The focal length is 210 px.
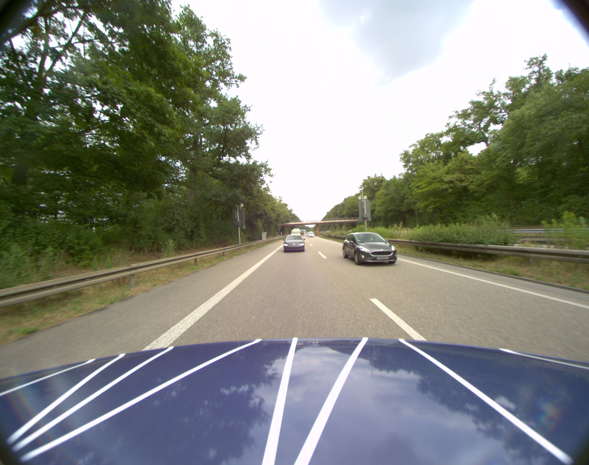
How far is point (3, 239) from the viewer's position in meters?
6.47

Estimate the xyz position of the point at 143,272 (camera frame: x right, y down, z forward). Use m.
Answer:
(-4.98, 1.22, 6.77)

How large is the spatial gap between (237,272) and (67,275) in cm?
604

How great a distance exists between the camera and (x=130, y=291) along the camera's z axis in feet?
20.5

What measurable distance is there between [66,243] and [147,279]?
3337 mm

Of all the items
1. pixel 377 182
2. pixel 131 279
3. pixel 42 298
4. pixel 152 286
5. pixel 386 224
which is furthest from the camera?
pixel 377 182

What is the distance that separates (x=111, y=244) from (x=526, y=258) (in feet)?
61.3

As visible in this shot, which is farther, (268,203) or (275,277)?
(268,203)

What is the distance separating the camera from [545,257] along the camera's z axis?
564 centimetres

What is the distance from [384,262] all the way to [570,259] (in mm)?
5831

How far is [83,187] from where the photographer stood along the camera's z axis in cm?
883

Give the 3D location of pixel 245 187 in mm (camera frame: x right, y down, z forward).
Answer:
(-6190, -5846, 25572)

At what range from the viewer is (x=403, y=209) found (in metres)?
47.6

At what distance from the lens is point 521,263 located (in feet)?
21.9

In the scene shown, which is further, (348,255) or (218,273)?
(348,255)

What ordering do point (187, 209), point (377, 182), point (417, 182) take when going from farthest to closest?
point (377, 182), point (417, 182), point (187, 209)

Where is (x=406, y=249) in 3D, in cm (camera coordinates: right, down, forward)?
(746, 96, 1395)

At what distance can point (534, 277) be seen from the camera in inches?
230

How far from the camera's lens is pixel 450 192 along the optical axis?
32771 mm

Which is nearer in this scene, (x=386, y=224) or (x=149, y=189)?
(x=149, y=189)

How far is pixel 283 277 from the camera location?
7.93 meters

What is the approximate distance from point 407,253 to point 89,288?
13.7m

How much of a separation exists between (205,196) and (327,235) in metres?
38.0
